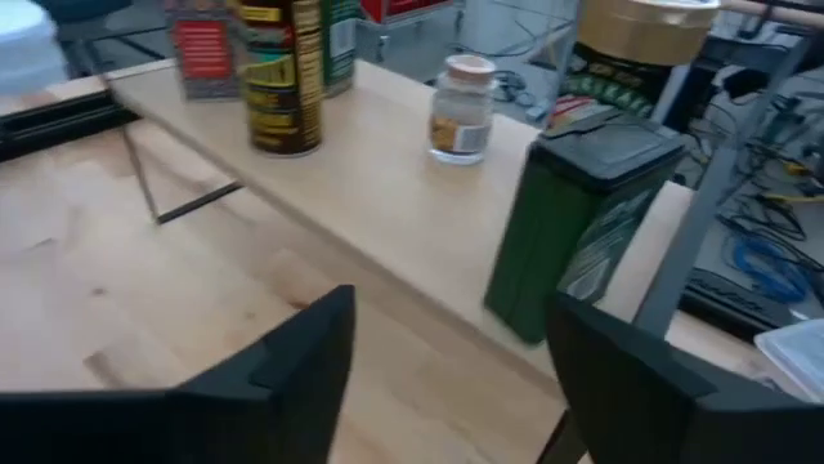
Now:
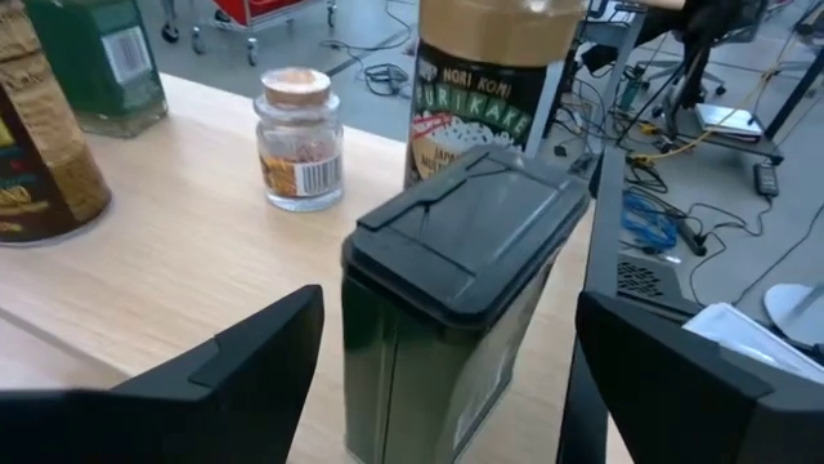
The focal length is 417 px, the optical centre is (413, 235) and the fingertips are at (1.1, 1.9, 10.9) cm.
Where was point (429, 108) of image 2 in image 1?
[573, 92]
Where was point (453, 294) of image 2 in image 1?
[594, 170]
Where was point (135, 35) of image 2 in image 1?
[348, 23]
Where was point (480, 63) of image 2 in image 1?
[622, 60]
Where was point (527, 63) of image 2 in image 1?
[658, 62]
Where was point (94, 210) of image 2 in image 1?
[316, 141]
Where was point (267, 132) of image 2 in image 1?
[442, 100]
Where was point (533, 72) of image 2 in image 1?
[661, 70]
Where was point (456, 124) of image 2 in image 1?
[592, 105]
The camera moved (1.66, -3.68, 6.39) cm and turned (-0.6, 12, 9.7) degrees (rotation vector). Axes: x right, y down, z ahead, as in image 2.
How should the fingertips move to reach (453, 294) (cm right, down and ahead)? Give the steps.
Match in image 1: (594, 170)
Lens distortion: small
Corrected for the turn = (594, 170) rotated by (0.6, -12, -9.7) degrees = (485, 149)
Parallax in y = 149 - 294 = -145 px
Pixels from centre = 149 - 235 = -86 px
Depth = (focal length * move down - pixels from centre * move ahead) / parallax = (417 * (-3.68) - (-86) * 6.39) / (-145) = (-1534.56 - (-549.54)) / (-145) = -985.02 / (-145) = 6.8 cm
Right of the camera = (x - centre x) * depth / focal length = (453 - 413) * 6.8 / 417 = 0.7 cm
Down from the camera = (y - centre y) * depth / focal length = (294 - 235) * 6.8 / 417 = 1.0 cm
From the fingertips = (right, down, depth) - fingertips = (0.7, 1.0, 6.8) - (1.1, 1.9, 10.9) = (-0.4, -0.9, -4.1) cm
Is that point where the fingertips would close? no
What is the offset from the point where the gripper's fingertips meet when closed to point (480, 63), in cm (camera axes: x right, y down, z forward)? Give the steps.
Match in image 1: (622, 60)
Lens distortion: small, but there's too little parallax to triangulate reliably
Depth by eye: about 14.4 cm
Right of the camera = (x - centre x) * depth / focal length = (480 - 413) * 14.4 / 417 = 2.3 cm
Down from the camera = (y - centre y) * depth / focal length = (63 - 235) * 14.4 / 417 = -5.9 cm
From the fingertips = (right, down, depth) - fingertips = (2.3, -5.9, 14.4) - (1.1, 1.9, 10.9) = (1.2, -7.8, 3.5) cm
Is that point where the fingertips would close? no
